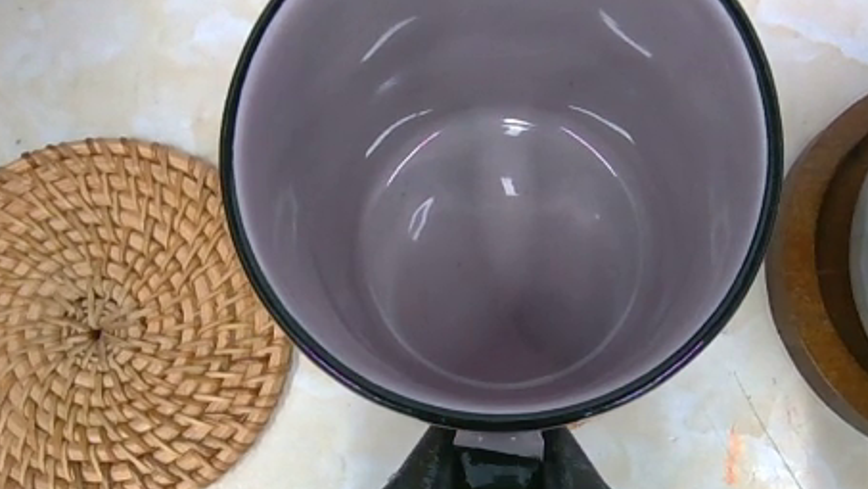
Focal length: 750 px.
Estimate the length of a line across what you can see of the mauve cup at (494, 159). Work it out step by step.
Physical size ≈ 8.1 cm
Edge pixels: (221, 159), (780, 159)
Size in pixels = 780 − 221 = 559 px
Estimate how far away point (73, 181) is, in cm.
20.6
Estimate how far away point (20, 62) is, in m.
0.215
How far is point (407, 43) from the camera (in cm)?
13.2
